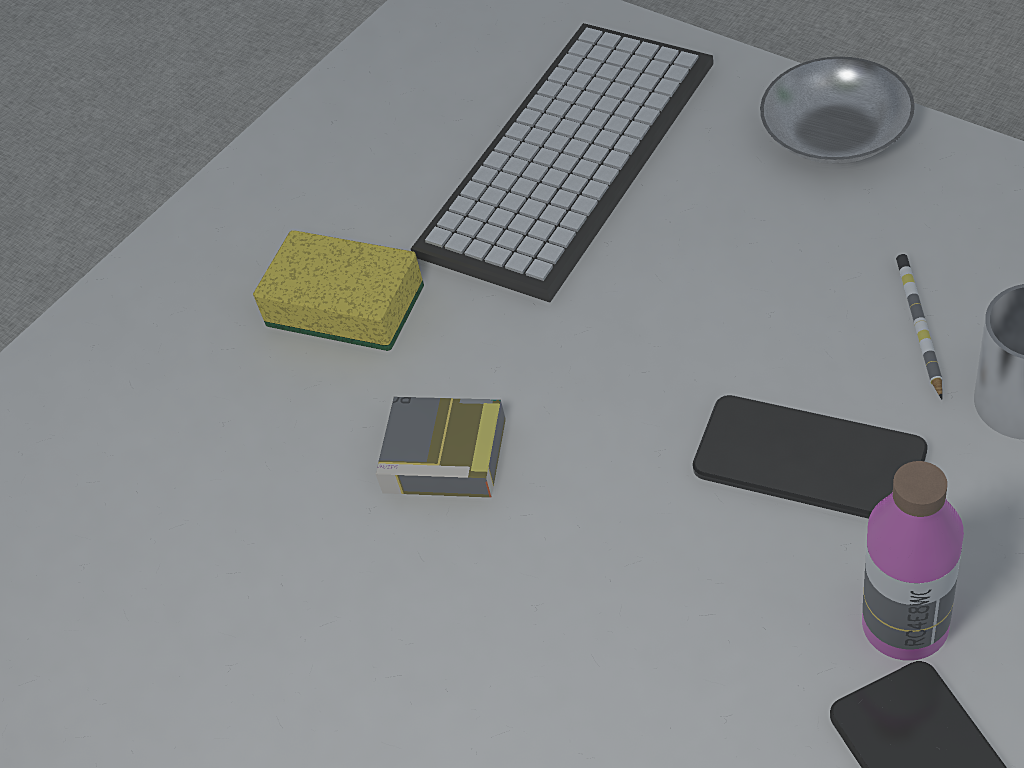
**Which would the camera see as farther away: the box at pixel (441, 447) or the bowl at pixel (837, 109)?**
The bowl.

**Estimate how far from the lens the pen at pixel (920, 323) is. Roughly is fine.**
Around 1.2 m.

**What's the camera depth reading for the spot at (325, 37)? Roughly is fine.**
Around 2.6 m.

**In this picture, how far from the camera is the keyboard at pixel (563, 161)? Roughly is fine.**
Around 1.3 m.

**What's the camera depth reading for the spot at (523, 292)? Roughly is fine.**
Around 1.2 m.

